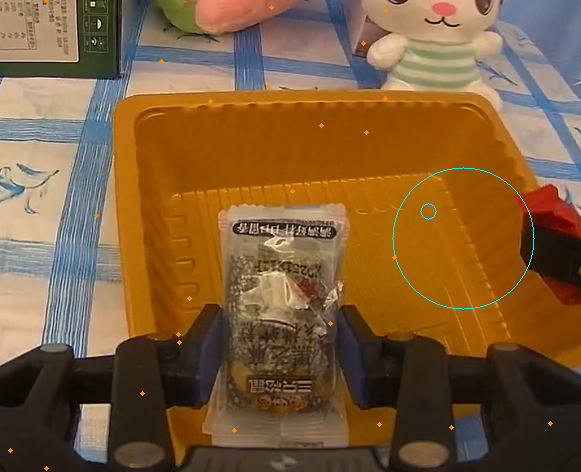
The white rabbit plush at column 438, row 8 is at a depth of 34.6 cm.
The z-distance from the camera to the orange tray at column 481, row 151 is 34.0 cm.
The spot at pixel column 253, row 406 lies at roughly 14.6 cm from the camera.
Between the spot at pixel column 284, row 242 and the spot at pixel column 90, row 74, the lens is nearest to the spot at pixel column 284, row 242.
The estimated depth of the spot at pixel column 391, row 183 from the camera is 36.2 cm.
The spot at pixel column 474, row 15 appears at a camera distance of 34.8 cm.
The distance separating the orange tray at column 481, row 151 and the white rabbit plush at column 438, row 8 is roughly 12.1 cm.
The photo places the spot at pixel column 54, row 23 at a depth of 32.2 cm.
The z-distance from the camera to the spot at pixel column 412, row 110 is 32.6 cm.
